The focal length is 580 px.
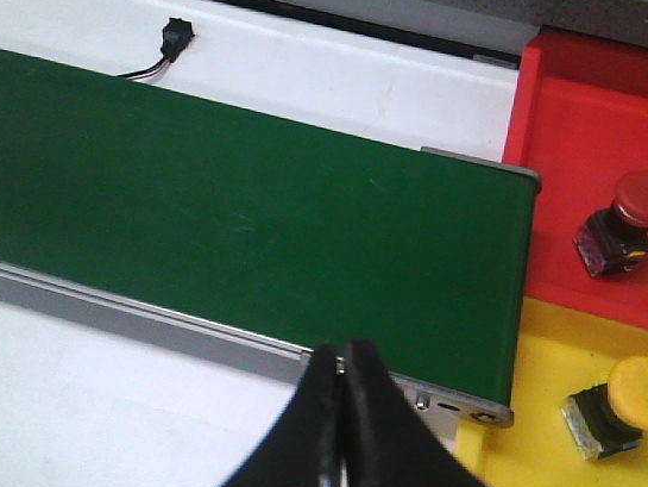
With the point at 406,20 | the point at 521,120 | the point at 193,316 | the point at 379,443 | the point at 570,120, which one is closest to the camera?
the point at 379,443

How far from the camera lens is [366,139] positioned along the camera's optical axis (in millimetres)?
377

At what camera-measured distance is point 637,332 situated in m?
0.36

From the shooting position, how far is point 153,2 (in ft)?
1.81

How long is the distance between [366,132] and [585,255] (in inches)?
7.44

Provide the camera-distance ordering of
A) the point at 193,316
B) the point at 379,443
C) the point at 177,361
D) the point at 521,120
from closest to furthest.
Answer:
the point at 379,443 < the point at 193,316 < the point at 177,361 < the point at 521,120

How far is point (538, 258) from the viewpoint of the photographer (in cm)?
41.0

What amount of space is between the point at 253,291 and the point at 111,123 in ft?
0.51

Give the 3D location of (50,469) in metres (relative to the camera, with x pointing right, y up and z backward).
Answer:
(-0.156, -0.129, -0.344)

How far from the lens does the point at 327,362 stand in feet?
0.34

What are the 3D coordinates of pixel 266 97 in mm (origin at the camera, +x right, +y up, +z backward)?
(-48, 123, -491)

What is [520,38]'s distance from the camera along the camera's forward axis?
1.599 feet

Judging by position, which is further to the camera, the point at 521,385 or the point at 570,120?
the point at 570,120

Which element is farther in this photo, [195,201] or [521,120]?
[521,120]

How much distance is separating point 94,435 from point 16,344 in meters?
0.08

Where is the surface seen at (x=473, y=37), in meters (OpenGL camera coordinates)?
(0.130, 0.179, -0.503)

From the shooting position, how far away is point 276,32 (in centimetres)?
53.0

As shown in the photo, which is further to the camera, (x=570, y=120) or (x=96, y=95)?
(x=570, y=120)

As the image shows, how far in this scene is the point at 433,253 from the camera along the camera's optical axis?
33.7 cm

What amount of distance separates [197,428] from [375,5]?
0.37m

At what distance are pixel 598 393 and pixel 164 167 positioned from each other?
285 mm

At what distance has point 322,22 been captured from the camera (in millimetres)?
537

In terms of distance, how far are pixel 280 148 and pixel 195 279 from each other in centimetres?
10.2
